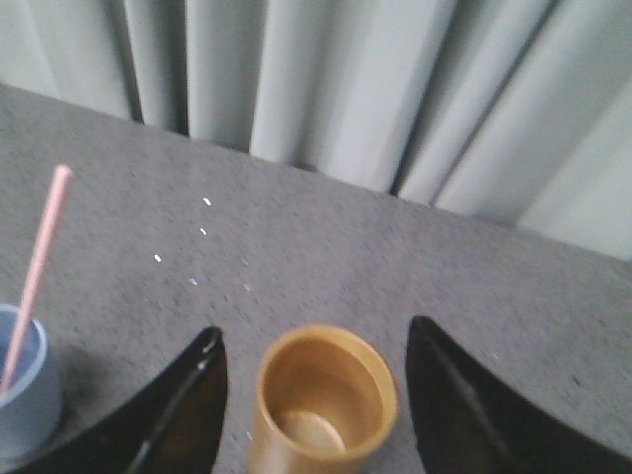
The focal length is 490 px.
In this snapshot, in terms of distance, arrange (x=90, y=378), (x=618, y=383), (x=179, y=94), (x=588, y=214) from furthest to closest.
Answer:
(x=179, y=94), (x=588, y=214), (x=618, y=383), (x=90, y=378)

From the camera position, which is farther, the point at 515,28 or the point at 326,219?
the point at 326,219

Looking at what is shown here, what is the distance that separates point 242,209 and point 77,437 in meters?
0.480

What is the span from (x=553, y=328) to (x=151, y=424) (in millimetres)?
502

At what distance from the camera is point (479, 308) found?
49.6 cm

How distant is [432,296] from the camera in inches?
19.59

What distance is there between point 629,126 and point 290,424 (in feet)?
1.466

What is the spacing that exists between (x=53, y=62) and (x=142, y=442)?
2.098 ft

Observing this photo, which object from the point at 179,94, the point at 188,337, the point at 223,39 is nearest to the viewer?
the point at 188,337

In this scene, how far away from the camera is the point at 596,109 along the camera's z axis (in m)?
0.505

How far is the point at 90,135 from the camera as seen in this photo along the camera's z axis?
1.959ft

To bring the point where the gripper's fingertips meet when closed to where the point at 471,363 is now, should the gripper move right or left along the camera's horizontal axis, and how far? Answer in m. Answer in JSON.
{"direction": "right", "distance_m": 0.026}

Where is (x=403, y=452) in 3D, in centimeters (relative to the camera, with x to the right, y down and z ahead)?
(7.1, 17.7, 38.1)

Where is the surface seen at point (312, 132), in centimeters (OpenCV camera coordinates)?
(0.0, -11.6, 60.7)

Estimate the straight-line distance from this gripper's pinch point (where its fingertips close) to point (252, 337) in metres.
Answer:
0.331

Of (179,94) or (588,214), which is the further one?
(179,94)

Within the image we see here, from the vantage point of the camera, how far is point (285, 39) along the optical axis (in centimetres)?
49.8

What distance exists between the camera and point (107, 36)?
1.840 feet

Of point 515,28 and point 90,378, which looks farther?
point 515,28

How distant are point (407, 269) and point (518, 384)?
0.150 meters

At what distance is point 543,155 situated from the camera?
0.543 m

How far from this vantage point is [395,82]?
0.497m

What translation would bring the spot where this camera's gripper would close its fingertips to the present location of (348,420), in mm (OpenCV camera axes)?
(22, 104, 224)

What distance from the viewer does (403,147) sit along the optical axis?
56.4cm

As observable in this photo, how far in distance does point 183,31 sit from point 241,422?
431mm

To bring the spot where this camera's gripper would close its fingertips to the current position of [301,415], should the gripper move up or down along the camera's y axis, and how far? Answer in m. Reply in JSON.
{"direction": "down", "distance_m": 0.117}

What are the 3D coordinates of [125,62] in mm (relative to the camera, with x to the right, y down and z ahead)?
(-225, -196, 591)
